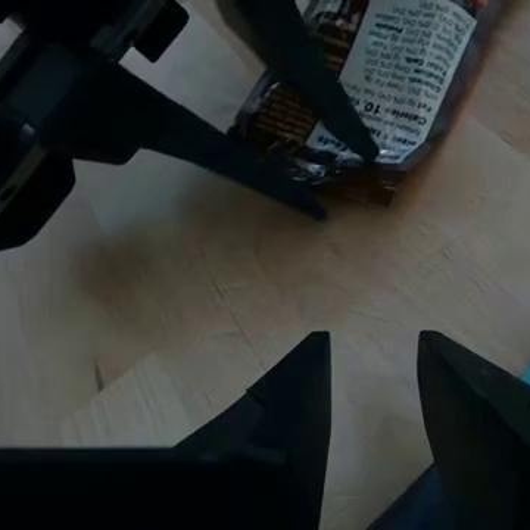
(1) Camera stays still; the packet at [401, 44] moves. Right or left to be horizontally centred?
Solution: left
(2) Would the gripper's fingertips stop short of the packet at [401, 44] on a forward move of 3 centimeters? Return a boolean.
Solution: True
